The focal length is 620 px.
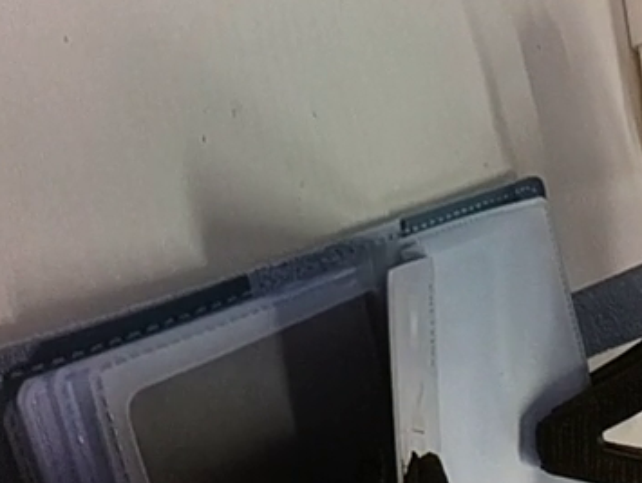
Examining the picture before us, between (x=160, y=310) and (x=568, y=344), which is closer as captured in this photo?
(x=160, y=310)

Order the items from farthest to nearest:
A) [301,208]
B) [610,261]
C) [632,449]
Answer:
[610,261]
[632,449]
[301,208]

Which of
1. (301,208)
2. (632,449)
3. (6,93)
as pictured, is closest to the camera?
(6,93)

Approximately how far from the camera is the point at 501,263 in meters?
0.143

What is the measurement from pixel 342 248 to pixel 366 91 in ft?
0.118

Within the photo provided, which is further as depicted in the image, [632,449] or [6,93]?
[632,449]

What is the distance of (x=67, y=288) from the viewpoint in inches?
3.46

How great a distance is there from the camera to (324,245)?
0.394ft

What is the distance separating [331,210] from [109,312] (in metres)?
0.050

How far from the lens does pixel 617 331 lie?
6.34 inches

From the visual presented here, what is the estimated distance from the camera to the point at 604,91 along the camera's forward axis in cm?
21.9

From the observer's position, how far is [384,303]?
123 millimetres

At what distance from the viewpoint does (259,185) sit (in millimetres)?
112

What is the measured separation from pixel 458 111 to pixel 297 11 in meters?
0.054

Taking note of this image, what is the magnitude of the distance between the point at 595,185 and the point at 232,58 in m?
0.152

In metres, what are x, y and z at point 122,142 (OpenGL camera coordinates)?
(-0.032, 0.015, -0.094)

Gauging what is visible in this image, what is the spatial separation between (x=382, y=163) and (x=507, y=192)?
0.044 meters

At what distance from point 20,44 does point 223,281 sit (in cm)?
5.1

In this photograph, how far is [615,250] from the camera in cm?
21.5

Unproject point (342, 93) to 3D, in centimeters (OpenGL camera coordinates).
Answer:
(0.4, 3.1, -12.7)

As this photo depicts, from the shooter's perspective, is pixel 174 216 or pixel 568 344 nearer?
pixel 174 216

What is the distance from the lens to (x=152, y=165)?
0.322ft

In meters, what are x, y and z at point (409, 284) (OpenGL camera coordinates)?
(0.017, -0.008, -0.117)
